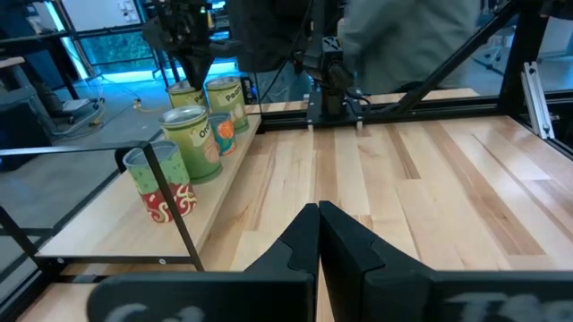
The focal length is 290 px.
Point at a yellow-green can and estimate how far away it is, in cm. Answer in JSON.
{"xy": [185, 97], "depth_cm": 49.5}
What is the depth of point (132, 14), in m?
3.492
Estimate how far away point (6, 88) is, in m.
2.757
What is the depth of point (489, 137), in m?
0.541
